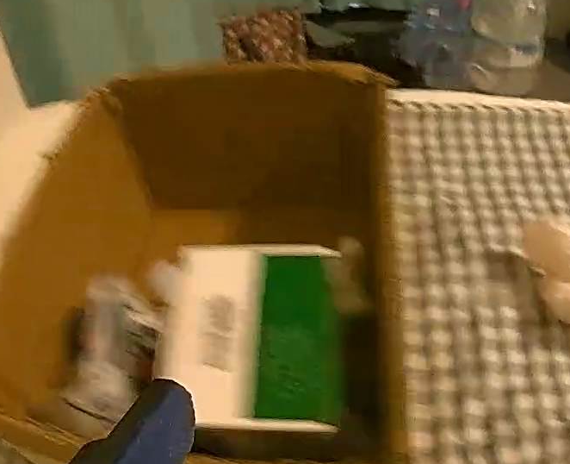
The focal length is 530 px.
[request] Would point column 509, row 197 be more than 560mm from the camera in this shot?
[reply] nope
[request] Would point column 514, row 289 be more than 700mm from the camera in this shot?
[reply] nope
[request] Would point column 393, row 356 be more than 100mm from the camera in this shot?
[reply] yep
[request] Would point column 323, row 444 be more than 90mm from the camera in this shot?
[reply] yep
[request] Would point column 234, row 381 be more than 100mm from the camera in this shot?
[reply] yep
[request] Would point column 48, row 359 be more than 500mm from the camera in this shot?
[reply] nope
